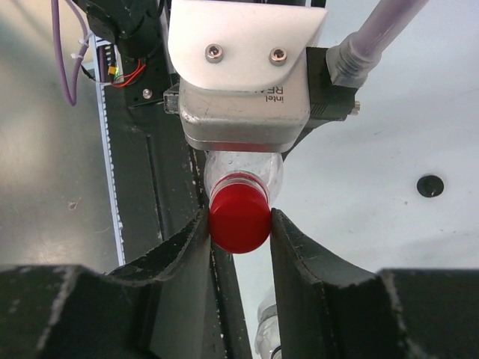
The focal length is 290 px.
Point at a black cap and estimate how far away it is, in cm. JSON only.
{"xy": [430, 185], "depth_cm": 38.7}
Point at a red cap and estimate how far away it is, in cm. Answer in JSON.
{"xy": [239, 218], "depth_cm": 13.2}
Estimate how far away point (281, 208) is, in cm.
40.9
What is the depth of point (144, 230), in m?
0.414
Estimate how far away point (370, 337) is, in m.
0.038
